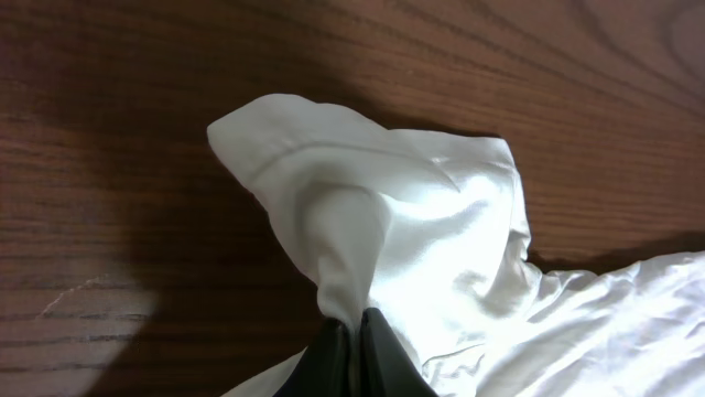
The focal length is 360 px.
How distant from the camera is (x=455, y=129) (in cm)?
18.2

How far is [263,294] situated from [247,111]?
75 mm

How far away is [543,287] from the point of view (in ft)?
0.662

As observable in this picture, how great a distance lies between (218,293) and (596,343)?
0.231 meters

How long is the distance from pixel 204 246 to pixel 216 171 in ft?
0.097

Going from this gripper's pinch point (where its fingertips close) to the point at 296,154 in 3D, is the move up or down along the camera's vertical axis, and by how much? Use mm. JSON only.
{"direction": "up", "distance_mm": 51}

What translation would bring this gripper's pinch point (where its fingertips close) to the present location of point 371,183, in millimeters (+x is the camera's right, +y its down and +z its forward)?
(8, -40, 50)

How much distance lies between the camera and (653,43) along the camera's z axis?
9.46 inches

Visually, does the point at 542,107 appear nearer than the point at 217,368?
No

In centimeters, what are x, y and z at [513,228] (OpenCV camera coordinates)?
(8.5, 1.6, 19.2)

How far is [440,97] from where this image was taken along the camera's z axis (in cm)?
17.7

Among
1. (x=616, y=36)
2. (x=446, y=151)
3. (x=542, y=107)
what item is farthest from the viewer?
(x=616, y=36)

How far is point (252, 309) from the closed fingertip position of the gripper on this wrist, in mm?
68

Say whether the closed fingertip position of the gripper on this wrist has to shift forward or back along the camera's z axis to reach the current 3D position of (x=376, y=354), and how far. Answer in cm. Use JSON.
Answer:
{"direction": "back", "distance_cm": 2.8}

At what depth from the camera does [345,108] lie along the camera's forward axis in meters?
0.152

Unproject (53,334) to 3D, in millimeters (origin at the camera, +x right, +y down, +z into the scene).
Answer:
(-104, 47, 122)

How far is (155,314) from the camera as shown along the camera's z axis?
0.439 feet

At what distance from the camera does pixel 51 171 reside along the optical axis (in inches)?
4.70

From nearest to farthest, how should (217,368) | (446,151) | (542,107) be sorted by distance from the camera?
(217,368), (446,151), (542,107)

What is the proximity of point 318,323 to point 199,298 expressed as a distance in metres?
0.051

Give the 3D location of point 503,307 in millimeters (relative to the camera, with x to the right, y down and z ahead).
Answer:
(76, 55, 181)

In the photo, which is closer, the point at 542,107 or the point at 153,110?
the point at 153,110

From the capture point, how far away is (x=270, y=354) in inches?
5.95

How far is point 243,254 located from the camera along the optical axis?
14.5 cm

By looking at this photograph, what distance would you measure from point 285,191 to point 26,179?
0.277ft

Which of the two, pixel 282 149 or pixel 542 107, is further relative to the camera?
pixel 542 107

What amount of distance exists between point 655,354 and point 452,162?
229 mm
